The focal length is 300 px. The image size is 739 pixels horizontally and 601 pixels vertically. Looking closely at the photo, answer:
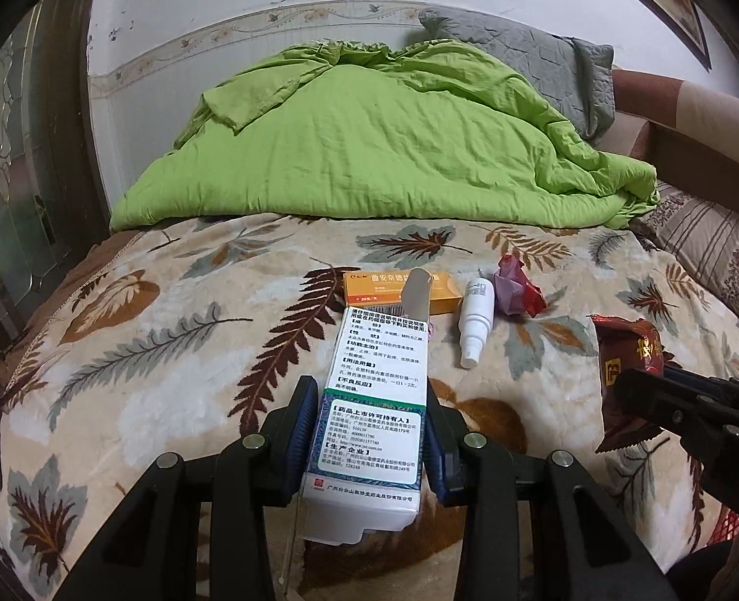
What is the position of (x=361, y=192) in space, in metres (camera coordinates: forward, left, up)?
(0.461, 0.012, 0.174)

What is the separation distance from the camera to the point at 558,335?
0.243 m

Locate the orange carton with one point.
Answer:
[396,286]

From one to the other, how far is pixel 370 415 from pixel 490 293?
0.208 meters

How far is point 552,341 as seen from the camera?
0.779ft

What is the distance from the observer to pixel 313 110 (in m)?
0.480

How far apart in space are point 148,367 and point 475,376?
0.274m

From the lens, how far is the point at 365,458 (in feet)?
0.253

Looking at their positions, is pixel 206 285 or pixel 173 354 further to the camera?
pixel 206 285

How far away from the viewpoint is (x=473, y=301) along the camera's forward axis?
0.817 ft

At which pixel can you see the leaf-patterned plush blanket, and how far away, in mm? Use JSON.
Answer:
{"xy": [163, 381], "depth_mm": 192}

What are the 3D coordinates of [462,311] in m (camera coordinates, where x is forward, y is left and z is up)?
(0.249, -0.080, -0.009)

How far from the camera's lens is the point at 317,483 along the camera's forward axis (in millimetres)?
69

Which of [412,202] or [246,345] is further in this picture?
[412,202]

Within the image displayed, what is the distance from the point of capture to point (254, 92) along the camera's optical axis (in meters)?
0.473

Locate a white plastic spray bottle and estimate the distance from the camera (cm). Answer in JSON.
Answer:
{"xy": [475, 318], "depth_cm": 23.4}

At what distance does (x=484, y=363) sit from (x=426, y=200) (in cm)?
32.3

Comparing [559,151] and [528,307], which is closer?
[528,307]

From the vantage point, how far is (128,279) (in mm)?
305

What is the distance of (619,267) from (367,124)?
51.8 centimetres
